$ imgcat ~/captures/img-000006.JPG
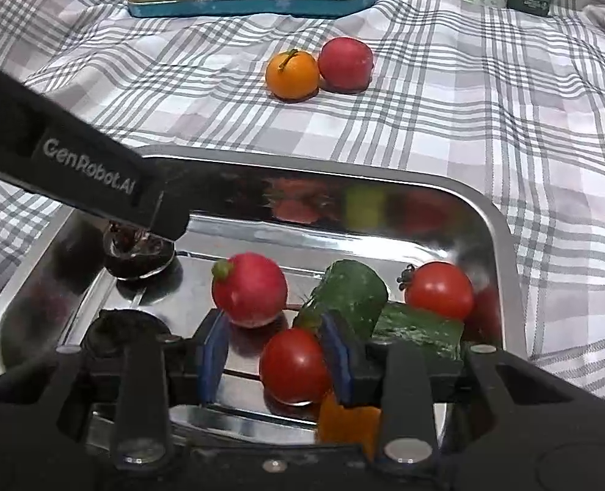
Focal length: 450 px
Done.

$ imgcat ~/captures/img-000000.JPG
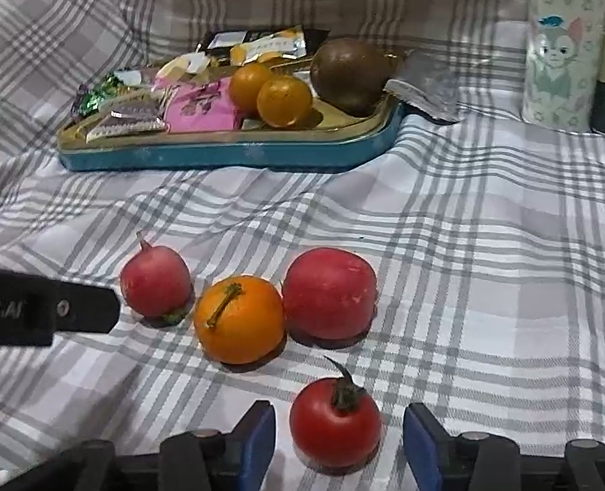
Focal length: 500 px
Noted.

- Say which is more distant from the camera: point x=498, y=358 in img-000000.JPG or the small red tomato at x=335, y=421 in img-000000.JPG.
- The more distant is point x=498, y=358 in img-000000.JPG.
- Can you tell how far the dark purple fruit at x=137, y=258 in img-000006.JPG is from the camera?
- Estimated at 23.7cm.
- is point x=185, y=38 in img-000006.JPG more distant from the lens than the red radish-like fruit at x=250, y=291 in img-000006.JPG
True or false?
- true
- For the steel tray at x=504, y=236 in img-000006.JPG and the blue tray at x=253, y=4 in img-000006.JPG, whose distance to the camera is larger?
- The blue tray, I'd say.
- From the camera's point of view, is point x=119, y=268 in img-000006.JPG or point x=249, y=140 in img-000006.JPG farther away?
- point x=249, y=140 in img-000006.JPG
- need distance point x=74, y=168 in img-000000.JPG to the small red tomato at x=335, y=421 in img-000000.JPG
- Around 35.5cm, point to point.
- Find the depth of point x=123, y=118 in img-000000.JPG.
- Roughly 37.2cm from the viewpoint.
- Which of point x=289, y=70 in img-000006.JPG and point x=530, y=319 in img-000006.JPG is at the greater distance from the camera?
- Point x=289, y=70 in img-000006.JPG is the farther one.
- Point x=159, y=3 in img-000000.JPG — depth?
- 52.6cm, roughly.
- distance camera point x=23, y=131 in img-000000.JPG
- Maybe 43.0cm.
